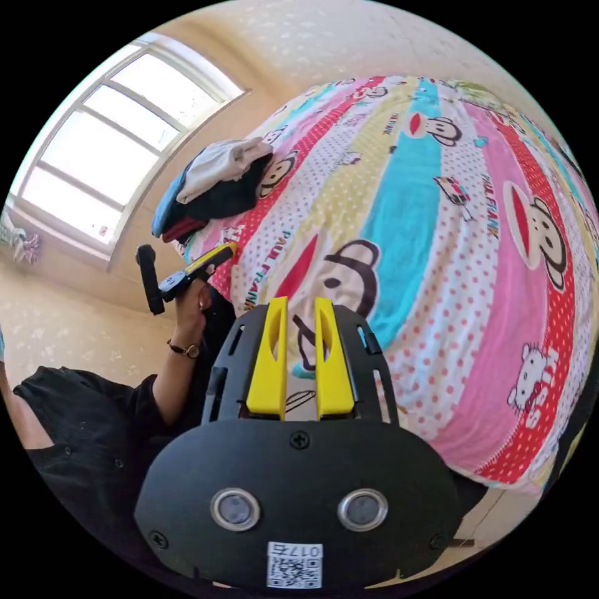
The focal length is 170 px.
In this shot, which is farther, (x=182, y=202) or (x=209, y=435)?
(x=182, y=202)

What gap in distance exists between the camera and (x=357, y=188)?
0.256m

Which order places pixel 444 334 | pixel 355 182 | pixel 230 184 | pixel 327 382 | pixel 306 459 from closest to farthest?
pixel 306 459
pixel 327 382
pixel 444 334
pixel 355 182
pixel 230 184

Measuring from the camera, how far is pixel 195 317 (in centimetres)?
28.5

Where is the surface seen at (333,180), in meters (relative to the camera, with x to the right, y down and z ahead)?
(0.069, -0.250, 0.285)

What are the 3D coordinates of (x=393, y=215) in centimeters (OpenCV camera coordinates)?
(14.2, -13.7, 21.7)

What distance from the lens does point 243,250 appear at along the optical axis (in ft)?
1.127

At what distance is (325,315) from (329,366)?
0.116ft

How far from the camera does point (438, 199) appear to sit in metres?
0.187

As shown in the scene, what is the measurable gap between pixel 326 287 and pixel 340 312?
136mm

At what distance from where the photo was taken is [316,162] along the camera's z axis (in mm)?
327

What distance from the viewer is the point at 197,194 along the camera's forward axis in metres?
0.376

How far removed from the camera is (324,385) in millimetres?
66

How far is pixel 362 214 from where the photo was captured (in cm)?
24.0

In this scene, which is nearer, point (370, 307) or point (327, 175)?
point (370, 307)

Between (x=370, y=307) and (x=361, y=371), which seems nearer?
(x=361, y=371)

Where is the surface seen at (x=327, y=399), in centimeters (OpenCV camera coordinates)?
(1.1, 3.6, 6.2)

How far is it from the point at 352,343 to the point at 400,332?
134mm

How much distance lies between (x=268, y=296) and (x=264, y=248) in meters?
0.100

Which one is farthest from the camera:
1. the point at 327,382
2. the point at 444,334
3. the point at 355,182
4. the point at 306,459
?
the point at 355,182

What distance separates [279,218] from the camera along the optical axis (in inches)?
12.68

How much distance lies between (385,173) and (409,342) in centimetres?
29.1

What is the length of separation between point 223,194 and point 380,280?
437mm
